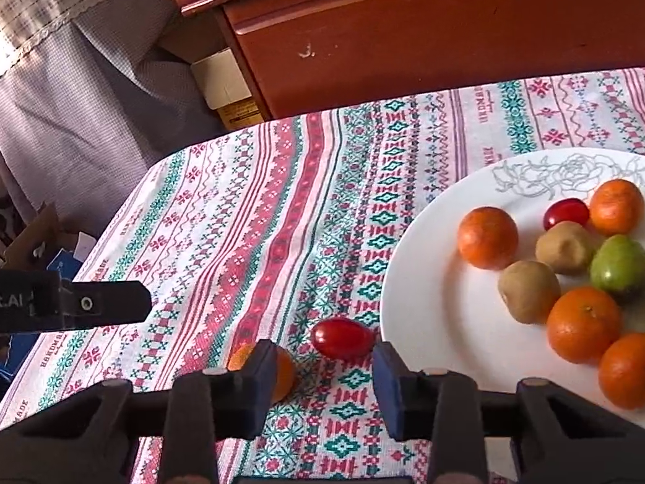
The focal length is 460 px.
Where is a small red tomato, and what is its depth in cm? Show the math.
Pixel: (343, 339)
Endpoints: (342, 316), (342, 359)
Apparent span = 359 - 316 = 43 px
True span: about 2.1 cm
Distance = focal length * true span / apparent span = 460 * 2.1 / 43 = 22.5 cm
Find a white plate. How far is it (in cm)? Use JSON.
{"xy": [443, 314], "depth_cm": 21.2}
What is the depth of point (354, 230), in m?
0.286
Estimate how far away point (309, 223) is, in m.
0.308
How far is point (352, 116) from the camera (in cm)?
36.7
